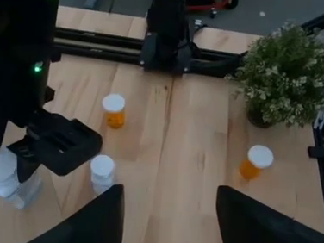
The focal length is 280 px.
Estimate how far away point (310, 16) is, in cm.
218.0
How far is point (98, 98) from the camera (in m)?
0.642
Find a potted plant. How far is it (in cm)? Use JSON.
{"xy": [289, 72], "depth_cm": 48.3}
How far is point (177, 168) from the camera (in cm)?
56.6
